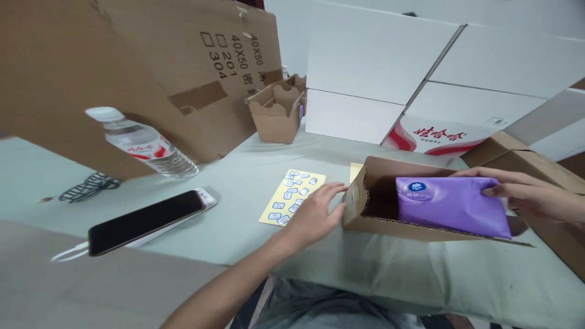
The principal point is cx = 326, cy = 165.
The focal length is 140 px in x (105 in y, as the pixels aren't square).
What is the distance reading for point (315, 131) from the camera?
62.9 cm

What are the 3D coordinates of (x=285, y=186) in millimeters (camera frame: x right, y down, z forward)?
(-116, 80, 409)

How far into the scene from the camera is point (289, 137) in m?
0.547

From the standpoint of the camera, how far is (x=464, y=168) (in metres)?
0.596

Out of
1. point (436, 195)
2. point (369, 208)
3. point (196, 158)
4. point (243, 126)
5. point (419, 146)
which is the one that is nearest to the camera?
point (436, 195)

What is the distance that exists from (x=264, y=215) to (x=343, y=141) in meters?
0.460

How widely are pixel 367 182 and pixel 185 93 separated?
1.515 feet

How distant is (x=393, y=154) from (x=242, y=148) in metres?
0.584

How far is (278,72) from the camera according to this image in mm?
633

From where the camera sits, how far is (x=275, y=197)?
1.231 feet

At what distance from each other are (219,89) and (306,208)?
0.468m

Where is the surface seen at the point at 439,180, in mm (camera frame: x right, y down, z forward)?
(166, 31, 211)

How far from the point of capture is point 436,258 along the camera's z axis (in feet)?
1.038

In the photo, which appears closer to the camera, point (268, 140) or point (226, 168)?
point (226, 168)

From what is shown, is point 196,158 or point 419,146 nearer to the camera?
point 196,158

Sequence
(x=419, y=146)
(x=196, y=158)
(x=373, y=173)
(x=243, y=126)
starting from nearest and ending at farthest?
(x=373, y=173) → (x=196, y=158) → (x=243, y=126) → (x=419, y=146)

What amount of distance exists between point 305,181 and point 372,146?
0.364 m

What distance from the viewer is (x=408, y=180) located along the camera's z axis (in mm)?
235

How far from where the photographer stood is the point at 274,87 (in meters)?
0.575

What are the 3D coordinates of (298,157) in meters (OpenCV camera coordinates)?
(-0.100, -0.036, 0.515)

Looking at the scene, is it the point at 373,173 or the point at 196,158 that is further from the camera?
the point at 196,158

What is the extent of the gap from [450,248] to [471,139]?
0.516m

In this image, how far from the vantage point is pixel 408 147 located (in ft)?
2.087
